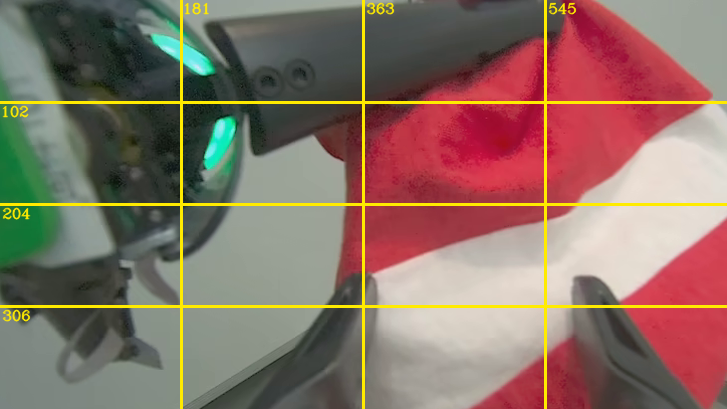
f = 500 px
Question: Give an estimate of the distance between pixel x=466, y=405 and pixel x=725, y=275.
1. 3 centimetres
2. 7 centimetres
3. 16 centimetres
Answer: 2

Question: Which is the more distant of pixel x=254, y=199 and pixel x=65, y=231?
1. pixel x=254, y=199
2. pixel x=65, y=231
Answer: 1

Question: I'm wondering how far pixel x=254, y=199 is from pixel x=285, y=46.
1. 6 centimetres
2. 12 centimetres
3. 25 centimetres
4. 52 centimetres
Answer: 4

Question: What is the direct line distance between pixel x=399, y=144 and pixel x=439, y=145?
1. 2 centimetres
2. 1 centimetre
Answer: 2

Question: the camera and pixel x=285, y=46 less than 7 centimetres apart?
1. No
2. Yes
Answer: 1

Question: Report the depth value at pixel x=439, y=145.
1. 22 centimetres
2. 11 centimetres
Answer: 2

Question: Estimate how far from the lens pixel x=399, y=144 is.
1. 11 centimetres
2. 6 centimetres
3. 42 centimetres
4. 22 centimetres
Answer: 1

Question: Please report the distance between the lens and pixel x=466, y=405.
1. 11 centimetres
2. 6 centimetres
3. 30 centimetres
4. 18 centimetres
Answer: 1

